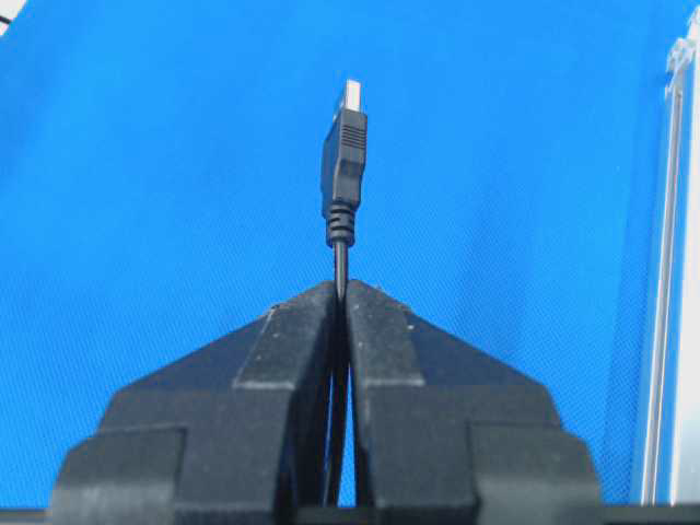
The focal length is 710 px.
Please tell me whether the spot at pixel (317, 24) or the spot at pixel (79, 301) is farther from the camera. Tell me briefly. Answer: I think the spot at pixel (317, 24).
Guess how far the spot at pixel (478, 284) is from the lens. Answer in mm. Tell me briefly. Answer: I'd say 258 mm.
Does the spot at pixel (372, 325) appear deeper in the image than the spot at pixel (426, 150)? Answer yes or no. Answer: no
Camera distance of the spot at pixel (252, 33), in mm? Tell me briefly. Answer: Close to 318 mm.
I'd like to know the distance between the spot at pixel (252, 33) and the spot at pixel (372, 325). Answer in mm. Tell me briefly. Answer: Roughly 240 mm.
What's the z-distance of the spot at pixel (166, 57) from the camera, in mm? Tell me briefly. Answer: About 311 mm from the camera.
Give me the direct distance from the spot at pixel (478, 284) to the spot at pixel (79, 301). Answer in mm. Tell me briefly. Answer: About 143 mm, straight-line.
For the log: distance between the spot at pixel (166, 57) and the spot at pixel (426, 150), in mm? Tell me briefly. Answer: Looks like 122 mm.
